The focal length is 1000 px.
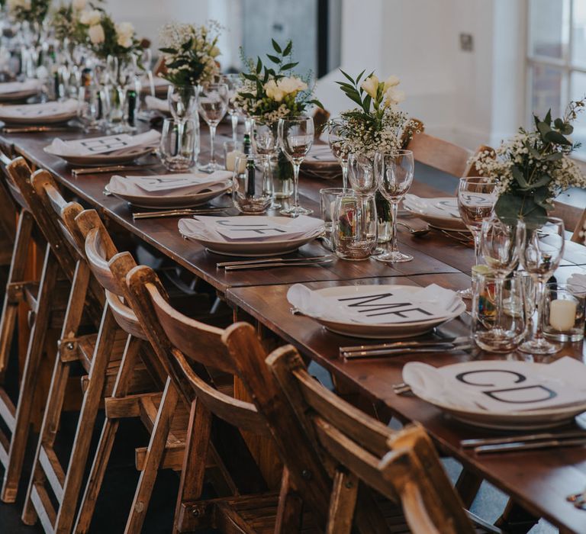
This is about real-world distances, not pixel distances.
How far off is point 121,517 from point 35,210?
929mm

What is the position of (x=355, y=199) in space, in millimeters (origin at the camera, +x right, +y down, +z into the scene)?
(143, -153, 2264)

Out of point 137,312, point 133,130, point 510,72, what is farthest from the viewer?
point 510,72

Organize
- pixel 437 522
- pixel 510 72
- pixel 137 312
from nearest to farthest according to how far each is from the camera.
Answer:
pixel 437 522 < pixel 137 312 < pixel 510 72

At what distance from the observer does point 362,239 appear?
7.50 ft

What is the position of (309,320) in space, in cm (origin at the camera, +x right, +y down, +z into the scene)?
(3, 10, 189)

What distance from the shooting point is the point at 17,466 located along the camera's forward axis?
3037 mm

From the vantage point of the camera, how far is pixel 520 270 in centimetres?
181

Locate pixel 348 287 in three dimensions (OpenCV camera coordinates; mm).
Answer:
(110, 40, 1987)

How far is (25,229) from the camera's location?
3.48 metres

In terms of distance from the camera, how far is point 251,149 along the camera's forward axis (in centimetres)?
312

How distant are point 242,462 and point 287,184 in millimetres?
1052

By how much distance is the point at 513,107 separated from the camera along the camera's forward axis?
7.19 m

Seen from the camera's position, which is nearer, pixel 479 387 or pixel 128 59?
pixel 479 387

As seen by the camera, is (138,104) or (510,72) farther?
(510,72)

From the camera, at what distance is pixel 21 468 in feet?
10.2

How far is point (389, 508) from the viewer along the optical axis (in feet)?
6.35

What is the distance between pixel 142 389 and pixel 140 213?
0.51 m

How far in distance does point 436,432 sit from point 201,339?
0.47m

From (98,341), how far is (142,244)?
6.47 feet

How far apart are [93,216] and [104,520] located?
958 mm

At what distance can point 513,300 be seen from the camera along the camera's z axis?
1.70m

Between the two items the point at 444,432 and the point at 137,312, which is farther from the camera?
the point at 137,312
